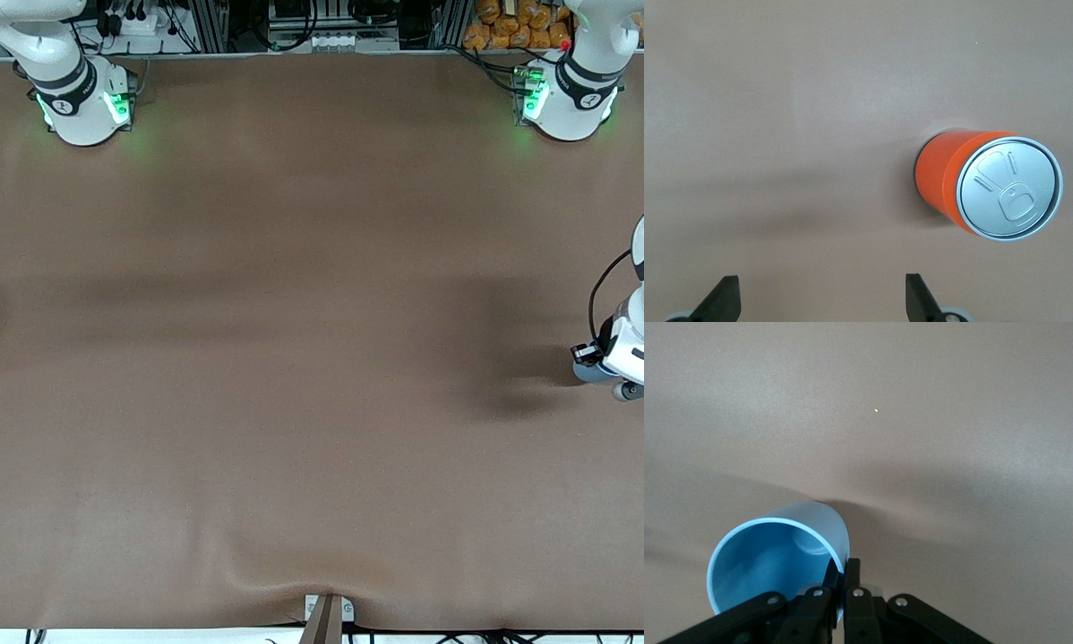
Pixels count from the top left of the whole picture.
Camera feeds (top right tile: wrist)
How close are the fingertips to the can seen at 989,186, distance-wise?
14.0 in
